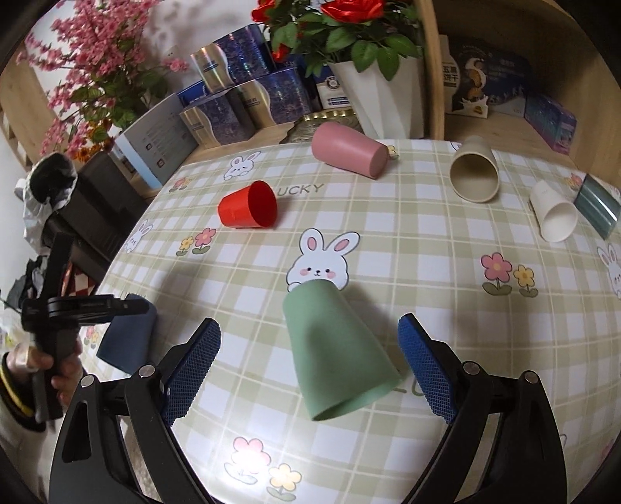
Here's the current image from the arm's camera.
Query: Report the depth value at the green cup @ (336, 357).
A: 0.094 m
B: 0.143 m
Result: B
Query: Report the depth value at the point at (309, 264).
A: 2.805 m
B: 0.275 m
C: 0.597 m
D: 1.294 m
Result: B
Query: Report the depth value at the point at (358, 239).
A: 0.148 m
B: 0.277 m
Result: B
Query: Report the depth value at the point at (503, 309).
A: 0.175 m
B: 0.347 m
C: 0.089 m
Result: A
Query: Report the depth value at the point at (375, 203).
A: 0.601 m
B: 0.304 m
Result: B
